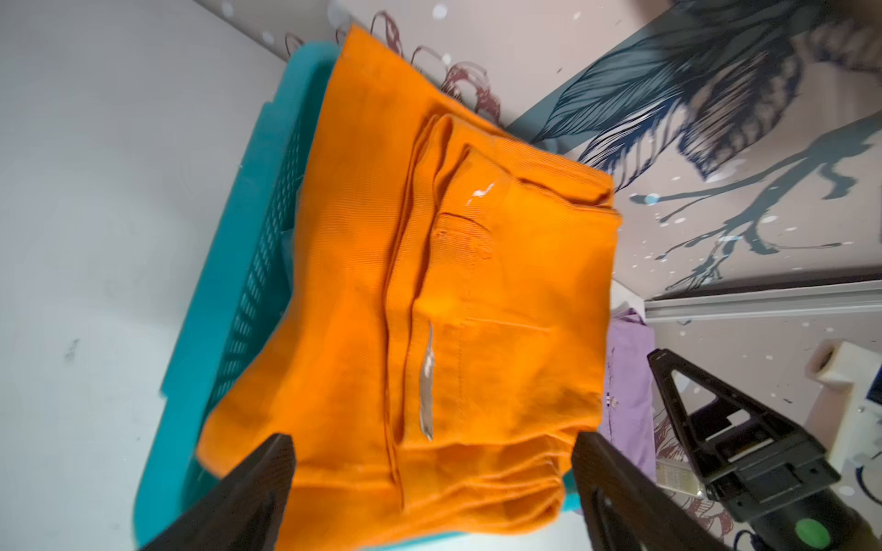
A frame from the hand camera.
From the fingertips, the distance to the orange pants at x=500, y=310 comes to 0.145 m.
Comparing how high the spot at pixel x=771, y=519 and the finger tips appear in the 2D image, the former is lower.
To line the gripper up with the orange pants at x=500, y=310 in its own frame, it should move 0.047 m to the right and 0.041 m down.
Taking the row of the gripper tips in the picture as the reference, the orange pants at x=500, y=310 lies above it.
